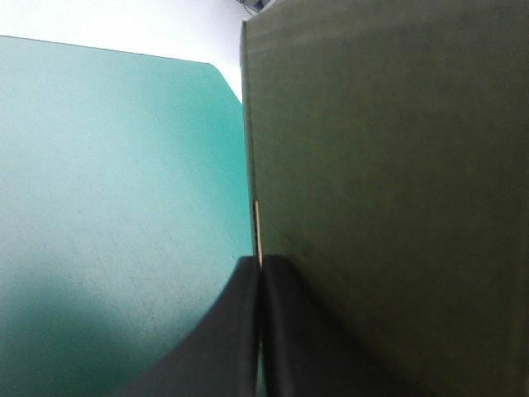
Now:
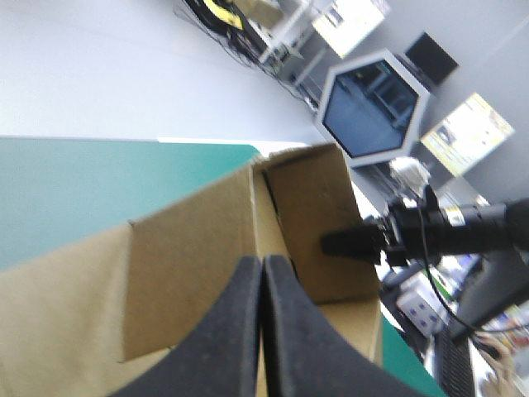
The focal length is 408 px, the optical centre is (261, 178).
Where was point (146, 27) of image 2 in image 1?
out of view
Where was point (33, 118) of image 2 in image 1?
out of view
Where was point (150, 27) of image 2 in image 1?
out of view
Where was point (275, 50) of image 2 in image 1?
out of view
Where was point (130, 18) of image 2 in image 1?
out of view
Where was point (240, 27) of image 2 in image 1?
out of view
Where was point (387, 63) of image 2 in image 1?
out of view
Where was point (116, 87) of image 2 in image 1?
out of view
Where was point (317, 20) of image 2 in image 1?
out of view
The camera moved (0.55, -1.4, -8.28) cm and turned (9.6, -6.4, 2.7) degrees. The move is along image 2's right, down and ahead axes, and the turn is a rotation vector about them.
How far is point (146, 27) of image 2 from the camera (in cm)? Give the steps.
Match in image 1: out of view, so can't triangulate
Estimated depth ≈ 262.6 cm
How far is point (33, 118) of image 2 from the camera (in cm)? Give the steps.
Match in image 1: out of view, so can't triangulate
Estimated depth ≈ 151.4 cm
